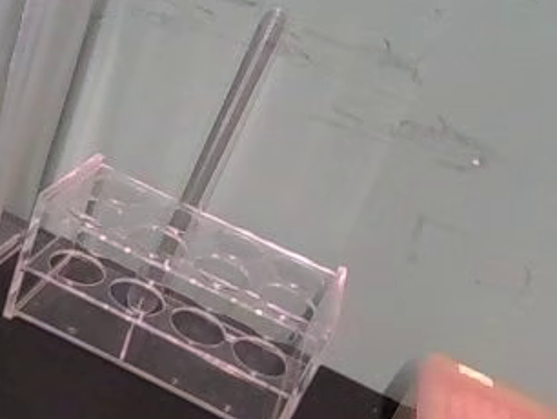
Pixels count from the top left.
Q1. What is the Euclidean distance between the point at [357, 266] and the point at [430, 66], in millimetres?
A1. The point at [430, 66] lies at a distance from the point at [357, 266] of about 118 millimetres.

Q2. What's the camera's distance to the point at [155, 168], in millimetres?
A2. Looking through the camera, the point at [155, 168] is about 419 millimetres away.

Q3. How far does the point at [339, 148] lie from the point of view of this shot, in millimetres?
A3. The z-distance from the camera to the point at [339, 148] is 397 millimetres.

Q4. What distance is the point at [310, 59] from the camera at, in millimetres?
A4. The distance between the lens and the point at [310, 59] is 383 millimetres.

